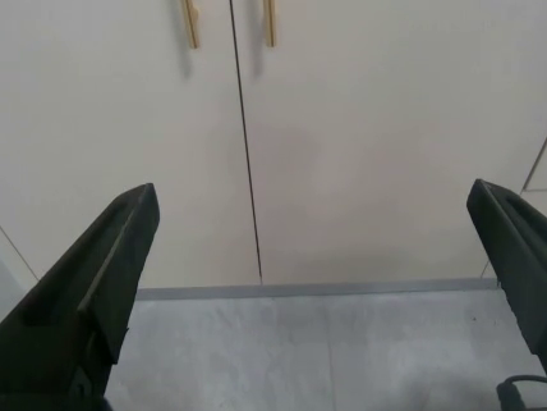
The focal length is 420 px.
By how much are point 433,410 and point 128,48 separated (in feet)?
2.251

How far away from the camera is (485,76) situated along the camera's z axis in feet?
1.529

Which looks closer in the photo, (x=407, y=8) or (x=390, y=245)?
(x=407, y=8)

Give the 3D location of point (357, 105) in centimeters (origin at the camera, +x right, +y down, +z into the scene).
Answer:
(9.8, -11.7, 48.8)

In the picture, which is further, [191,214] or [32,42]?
[191,214]

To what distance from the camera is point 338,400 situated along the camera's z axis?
2.229 ft

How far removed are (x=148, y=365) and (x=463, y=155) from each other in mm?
614

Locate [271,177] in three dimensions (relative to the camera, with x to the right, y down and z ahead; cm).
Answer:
(-0.3, -3.7, 55.6)

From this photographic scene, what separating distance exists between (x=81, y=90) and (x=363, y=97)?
31.9 cm

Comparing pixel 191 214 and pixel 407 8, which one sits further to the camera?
pixel 191 214

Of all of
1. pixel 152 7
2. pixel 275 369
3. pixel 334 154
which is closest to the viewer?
pixel 152 7

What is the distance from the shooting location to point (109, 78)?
462 mm

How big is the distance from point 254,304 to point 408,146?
1.417ft

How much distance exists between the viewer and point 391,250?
0.669m

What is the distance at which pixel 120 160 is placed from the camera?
0.536 metres

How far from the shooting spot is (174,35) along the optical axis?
1.411ft

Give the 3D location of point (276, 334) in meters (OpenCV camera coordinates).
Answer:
(0.006, 0.237, 0.757)

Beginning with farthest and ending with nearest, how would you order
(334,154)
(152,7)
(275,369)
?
(275,369) → (334,154) → (152,7)

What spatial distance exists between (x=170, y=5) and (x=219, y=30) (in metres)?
0.051

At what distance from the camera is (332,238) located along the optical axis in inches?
25.37

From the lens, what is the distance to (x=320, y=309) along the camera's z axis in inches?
30.97

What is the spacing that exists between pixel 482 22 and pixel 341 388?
1.884ft

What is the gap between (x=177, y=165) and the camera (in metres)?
0.541
